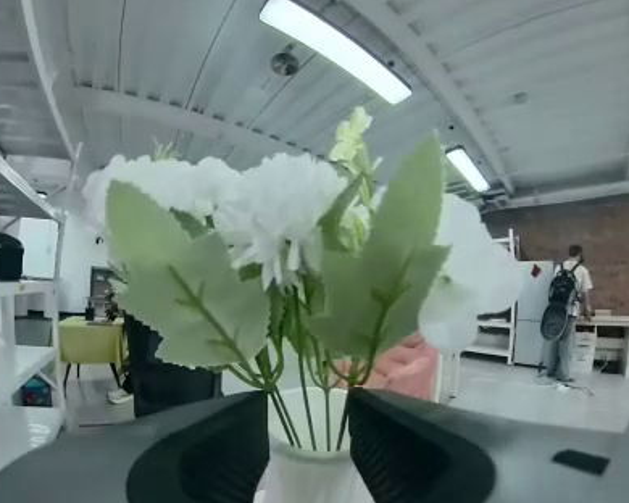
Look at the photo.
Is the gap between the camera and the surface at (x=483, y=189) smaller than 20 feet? yes
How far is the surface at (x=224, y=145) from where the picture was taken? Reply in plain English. The camera is 9.9 feet from the surface at (x=224, y=145).
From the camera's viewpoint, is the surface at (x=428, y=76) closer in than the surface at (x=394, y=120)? yes
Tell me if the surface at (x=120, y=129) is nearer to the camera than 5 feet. no
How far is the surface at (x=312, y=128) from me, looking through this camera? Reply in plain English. It's 8.9 feet away.
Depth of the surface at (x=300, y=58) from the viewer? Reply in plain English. The depth is 5.7 feet.
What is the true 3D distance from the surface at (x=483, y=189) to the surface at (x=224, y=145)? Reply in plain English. ~11.8 feet
